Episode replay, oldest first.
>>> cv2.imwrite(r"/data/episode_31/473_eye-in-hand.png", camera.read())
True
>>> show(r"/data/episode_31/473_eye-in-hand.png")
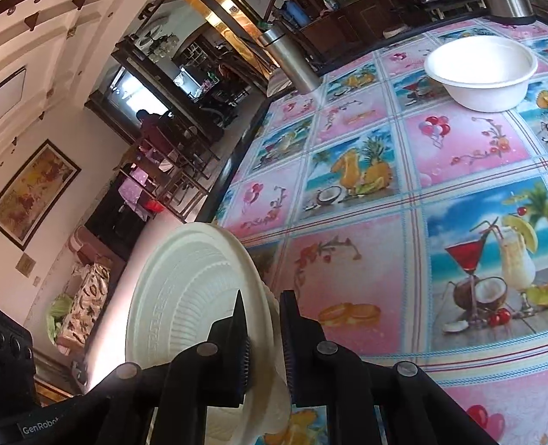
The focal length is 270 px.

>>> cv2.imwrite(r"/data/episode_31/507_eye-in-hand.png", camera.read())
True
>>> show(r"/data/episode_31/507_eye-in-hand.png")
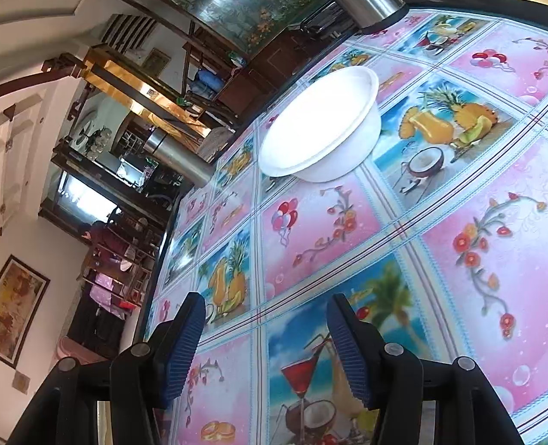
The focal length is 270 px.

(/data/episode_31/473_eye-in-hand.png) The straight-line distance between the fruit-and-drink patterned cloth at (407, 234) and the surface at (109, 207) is 446.8cm.
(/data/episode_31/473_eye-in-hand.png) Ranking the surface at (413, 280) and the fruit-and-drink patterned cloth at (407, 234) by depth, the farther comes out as the fruit-and-drink patterned cloth at (407, 234).
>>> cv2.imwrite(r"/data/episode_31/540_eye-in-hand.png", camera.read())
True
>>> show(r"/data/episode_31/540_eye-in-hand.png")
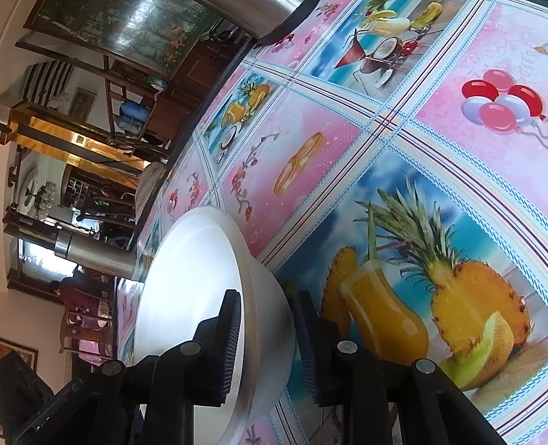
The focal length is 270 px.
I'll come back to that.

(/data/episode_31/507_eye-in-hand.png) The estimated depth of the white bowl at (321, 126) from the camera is 29.2cm.
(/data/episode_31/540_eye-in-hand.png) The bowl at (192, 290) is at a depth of 18.2cm.
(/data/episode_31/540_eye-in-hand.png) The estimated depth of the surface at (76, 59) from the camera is 197.0cm.
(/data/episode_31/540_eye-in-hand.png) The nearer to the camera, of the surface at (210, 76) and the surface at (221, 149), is the surface at (221, 149).
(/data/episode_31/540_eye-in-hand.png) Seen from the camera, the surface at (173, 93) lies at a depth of 255.6cm.
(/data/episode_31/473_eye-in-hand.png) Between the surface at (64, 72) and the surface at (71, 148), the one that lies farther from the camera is the surface at (71, 148).
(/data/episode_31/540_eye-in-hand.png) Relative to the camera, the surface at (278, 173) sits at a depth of 19.7cm.
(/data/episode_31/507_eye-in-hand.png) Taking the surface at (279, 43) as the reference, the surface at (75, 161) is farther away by 79.4cm.
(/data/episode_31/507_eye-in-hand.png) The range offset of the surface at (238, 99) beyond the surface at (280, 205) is 254.8cm.
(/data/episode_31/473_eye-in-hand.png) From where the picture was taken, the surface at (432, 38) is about 38.7cm away.
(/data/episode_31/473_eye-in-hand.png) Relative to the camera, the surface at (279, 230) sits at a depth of 31.9cm.
